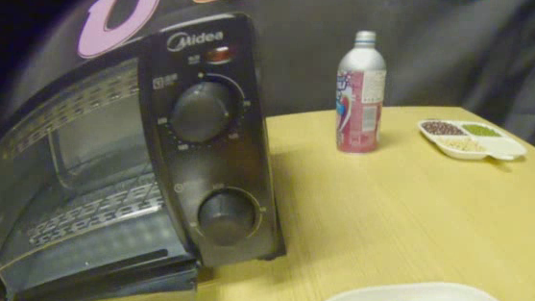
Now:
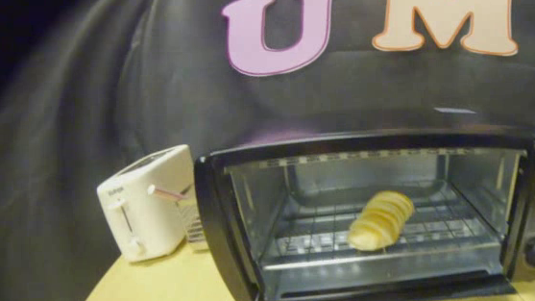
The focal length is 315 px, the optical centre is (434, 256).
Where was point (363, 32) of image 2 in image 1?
out of view
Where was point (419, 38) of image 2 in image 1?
out of view
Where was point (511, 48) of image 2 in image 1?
out of view
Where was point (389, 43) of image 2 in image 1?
out of view
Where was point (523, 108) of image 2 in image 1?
hidden
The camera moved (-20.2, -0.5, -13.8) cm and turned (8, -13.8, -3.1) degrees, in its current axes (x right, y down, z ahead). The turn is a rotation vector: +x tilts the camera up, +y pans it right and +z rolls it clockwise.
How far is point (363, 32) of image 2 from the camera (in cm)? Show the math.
In image 1: out of view, so can't triangulate
Estimated depth ~ 50.7 cm
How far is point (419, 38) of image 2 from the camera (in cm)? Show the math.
In image 1: out of view, so can't triangulate
Estimated depth ~ 54.1 cm
